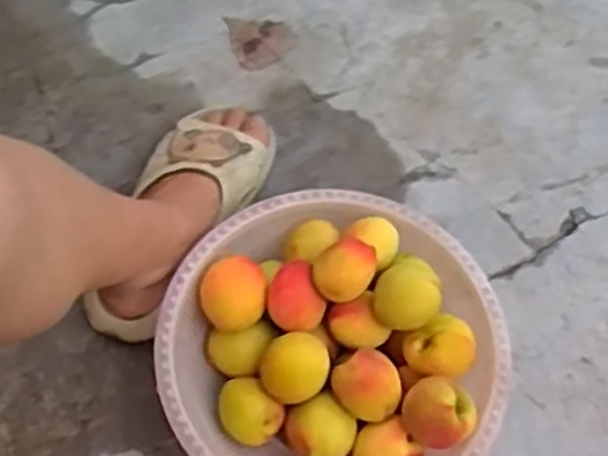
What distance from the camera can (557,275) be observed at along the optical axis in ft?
2.610

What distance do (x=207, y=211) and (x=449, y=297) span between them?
0.239 m

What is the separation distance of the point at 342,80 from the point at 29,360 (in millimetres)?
417

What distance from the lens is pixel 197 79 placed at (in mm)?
874

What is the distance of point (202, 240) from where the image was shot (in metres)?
0.687

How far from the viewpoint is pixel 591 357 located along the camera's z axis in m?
0.759

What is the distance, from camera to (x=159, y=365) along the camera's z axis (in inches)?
25.20

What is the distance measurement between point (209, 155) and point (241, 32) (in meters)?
0.200

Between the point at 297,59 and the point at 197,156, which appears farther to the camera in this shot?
the point at 297,59

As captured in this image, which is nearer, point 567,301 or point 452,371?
point 452,371

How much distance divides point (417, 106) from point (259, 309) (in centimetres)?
31.7

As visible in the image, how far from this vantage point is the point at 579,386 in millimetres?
747

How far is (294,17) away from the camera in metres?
0.914

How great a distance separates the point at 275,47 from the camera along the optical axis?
0.894 metres

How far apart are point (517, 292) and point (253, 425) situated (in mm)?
282

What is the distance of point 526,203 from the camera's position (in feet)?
2.728

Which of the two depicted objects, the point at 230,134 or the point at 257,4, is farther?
the point at 257,4

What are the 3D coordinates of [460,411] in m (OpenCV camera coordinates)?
(0.119, 0.139, 0.631)

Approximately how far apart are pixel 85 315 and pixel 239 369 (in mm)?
142

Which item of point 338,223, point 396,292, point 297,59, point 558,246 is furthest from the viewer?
point 297,59

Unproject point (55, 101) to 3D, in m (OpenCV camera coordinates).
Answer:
(-0.244, -0.125, 0.830)

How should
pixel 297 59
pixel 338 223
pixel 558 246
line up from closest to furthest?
pixel 338 223 → pixel 558 246 → pixel 297 59

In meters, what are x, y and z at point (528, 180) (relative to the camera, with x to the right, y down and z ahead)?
(0.227, -0.048, 0.845)
